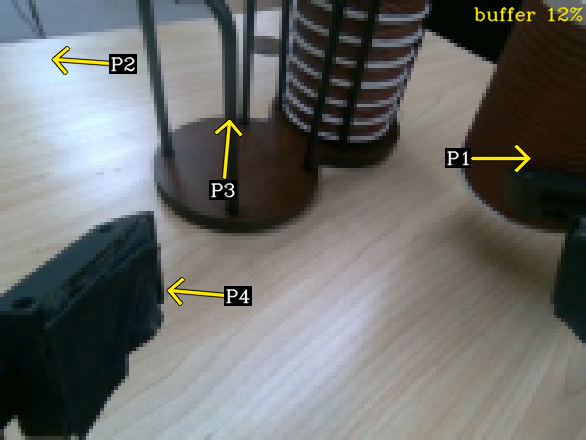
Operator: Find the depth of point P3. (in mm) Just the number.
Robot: 186
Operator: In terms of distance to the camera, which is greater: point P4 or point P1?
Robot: point P4
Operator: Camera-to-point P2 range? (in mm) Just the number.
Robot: 344
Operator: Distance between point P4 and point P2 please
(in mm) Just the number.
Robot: 261
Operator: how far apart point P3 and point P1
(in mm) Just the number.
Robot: 138
